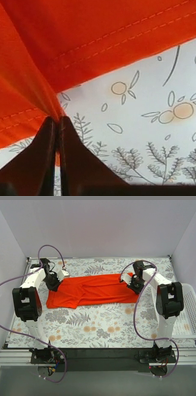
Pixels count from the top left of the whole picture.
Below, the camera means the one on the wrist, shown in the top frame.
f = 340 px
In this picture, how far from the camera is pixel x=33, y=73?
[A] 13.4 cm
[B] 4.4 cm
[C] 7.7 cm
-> A
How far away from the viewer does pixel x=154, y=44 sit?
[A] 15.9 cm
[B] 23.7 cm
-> A
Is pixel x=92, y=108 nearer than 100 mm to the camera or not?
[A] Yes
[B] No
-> B
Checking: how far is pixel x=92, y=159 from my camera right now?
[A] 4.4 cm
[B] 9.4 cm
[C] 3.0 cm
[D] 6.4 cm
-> B
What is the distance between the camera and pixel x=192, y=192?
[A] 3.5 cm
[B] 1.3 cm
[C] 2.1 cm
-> A
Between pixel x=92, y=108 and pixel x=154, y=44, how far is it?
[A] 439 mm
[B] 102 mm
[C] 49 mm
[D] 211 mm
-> C
